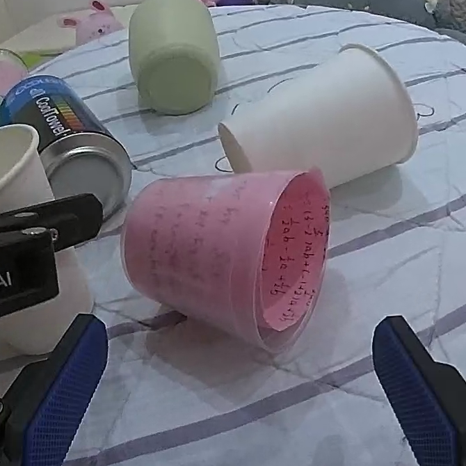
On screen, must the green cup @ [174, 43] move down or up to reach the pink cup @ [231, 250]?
Down

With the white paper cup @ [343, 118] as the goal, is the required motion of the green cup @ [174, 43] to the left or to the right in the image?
Right

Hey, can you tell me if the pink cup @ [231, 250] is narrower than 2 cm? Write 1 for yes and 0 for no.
0

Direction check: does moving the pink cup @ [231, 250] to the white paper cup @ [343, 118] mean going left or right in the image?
Right

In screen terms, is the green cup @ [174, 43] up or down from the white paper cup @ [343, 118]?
Up

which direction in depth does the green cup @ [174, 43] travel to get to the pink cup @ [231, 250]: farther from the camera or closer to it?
Closer

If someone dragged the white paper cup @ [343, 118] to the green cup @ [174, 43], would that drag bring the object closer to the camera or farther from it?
Farther

